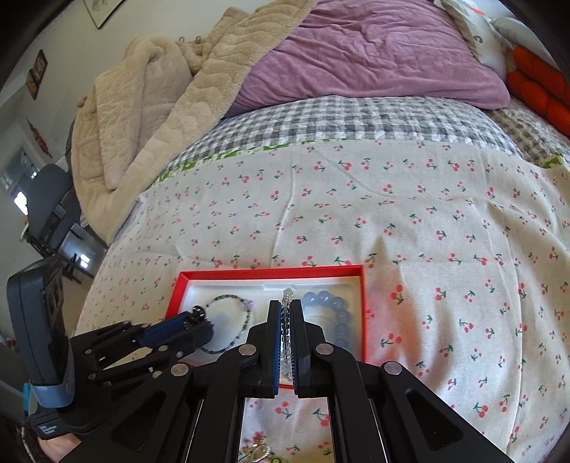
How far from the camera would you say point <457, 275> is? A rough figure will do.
It's roughly 16 centimeters from the lens.

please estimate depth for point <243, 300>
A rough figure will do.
19 centimeters, roughly.

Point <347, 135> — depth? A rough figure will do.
Its depth is about 29 centimeters.

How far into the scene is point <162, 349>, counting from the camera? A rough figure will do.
Roughly 13 centimeters.

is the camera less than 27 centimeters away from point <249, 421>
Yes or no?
yes

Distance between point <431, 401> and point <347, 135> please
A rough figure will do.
About 33 centimeters.

